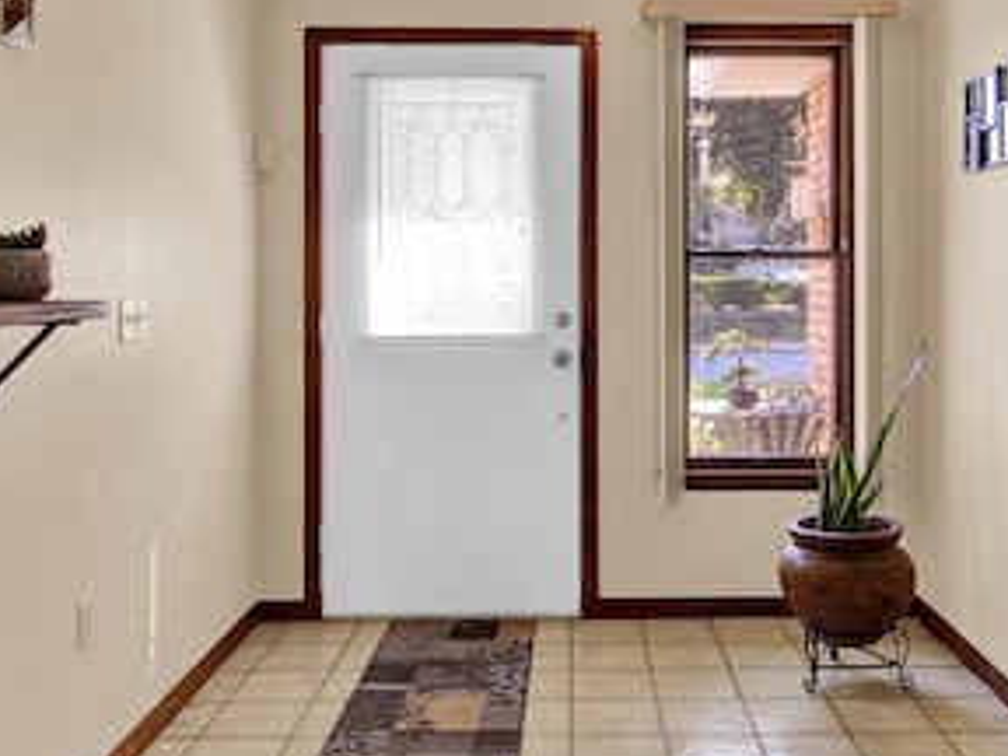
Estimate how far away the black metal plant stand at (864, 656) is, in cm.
364.6
